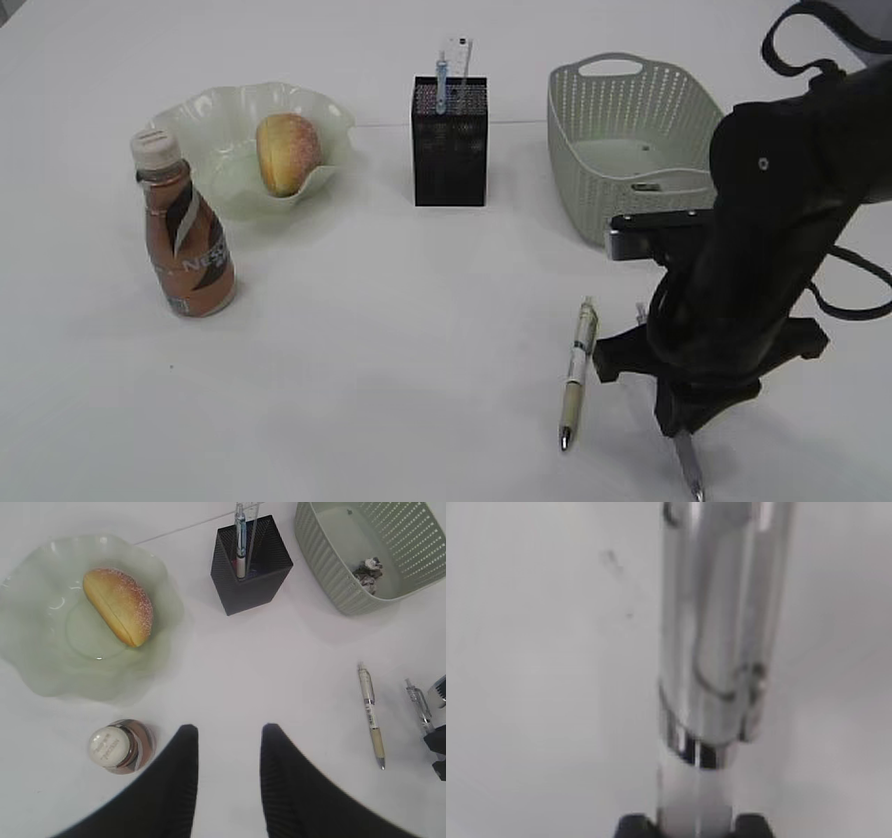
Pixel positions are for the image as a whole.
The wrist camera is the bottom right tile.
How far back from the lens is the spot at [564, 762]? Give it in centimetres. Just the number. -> 13.9
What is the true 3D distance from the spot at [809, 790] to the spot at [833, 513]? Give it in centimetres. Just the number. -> 5.1
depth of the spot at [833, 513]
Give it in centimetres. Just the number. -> 11.9
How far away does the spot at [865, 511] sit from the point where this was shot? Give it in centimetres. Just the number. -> 11.9
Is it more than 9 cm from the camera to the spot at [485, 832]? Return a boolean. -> True
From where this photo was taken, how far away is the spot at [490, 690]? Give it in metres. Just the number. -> 0.135
